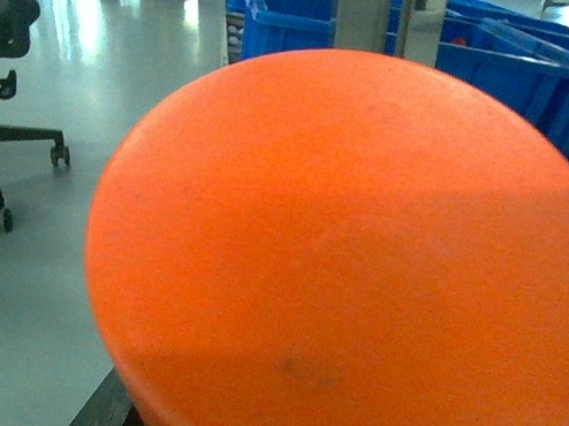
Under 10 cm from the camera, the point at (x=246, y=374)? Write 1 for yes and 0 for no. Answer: 1
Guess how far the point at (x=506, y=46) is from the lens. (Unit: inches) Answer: 39.7
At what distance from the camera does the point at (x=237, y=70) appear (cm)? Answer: 8.1
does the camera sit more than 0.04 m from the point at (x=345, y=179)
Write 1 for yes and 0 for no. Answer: 1
